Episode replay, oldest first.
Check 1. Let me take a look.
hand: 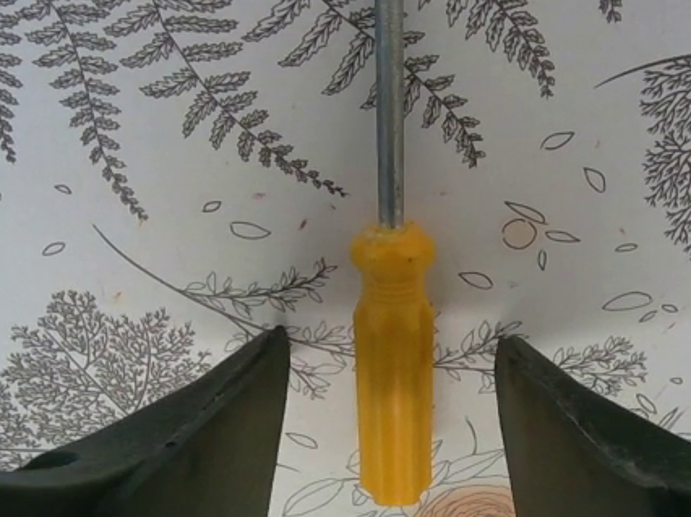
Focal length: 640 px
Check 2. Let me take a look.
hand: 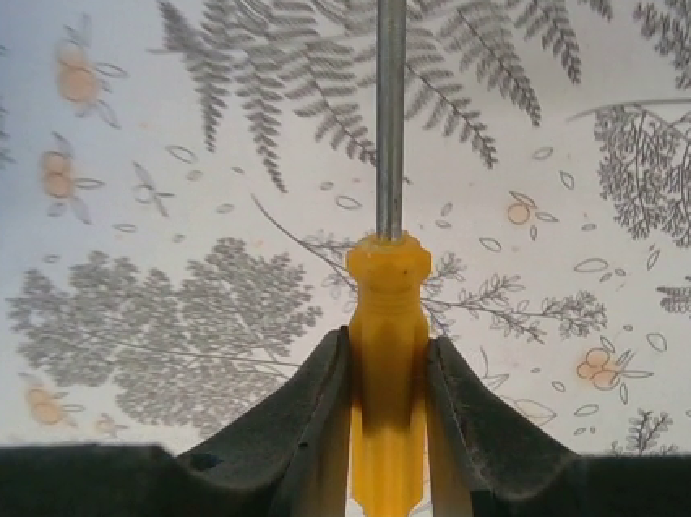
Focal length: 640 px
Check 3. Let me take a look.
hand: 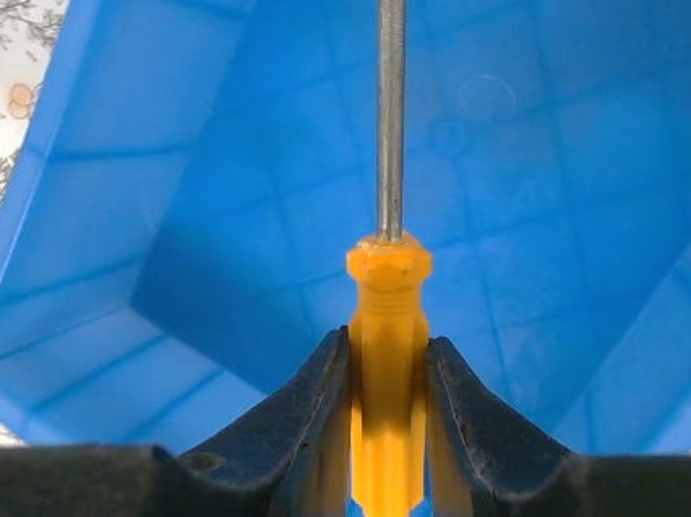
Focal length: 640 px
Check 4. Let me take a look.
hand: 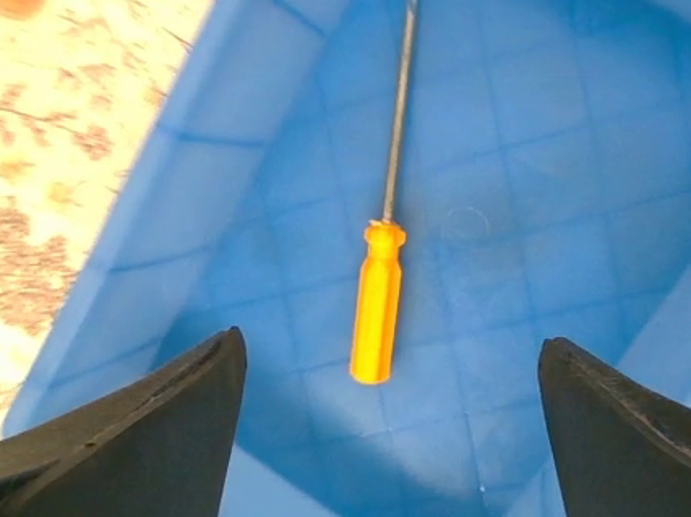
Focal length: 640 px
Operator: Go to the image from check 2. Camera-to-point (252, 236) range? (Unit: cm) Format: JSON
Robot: {"estimate_cm": 23.0}
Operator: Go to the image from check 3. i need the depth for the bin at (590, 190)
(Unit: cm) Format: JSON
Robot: {"estimate_cm": 21.8}
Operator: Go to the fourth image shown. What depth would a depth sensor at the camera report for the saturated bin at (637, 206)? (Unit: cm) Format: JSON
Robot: {"estimate_cm": 25.2}
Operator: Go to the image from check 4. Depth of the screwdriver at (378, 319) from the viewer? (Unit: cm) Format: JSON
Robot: {"estimate_cm": 26.7}
